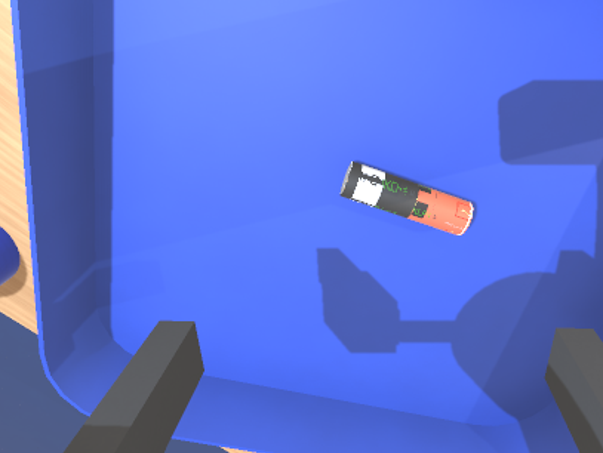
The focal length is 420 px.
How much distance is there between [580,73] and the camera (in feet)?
0.569

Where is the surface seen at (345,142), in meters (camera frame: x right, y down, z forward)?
(0.023, -0.042, 0.206)

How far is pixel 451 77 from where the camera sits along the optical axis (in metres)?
0.184

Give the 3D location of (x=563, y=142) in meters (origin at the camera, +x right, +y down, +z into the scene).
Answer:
(0.130, -0.042, 0.189)

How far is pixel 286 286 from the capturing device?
25.1cm

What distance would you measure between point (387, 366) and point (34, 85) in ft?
0.766

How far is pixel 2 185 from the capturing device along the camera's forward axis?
0.812 feet

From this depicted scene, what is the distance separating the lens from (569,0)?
16.1 centimetres

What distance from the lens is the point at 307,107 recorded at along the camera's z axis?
200 mm

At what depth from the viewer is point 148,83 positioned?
207mm

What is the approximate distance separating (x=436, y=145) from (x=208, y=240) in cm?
13.4

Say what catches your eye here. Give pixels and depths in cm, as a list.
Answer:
- battery (406,199): 19.6 cm
- tray (415,67): 18.4 cm

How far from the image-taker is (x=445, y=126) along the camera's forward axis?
0.638 feet
